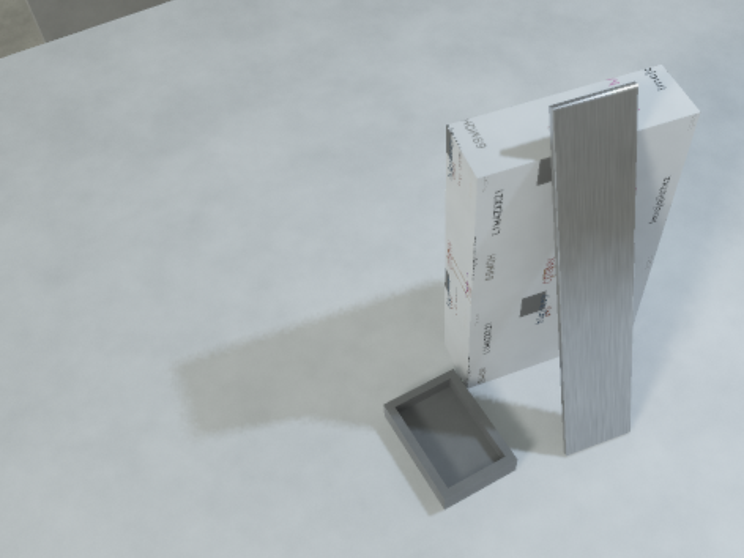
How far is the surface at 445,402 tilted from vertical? ~90 degrees
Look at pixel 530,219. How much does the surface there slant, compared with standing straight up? ~0 degrees
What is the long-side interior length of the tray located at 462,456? ~2.4 inches
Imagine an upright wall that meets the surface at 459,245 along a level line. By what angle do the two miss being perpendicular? ~90 degrees
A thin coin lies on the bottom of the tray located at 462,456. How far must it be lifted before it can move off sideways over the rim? ~0.4 inches
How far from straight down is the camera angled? ~38 degrees
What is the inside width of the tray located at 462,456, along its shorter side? ~1.5 inches
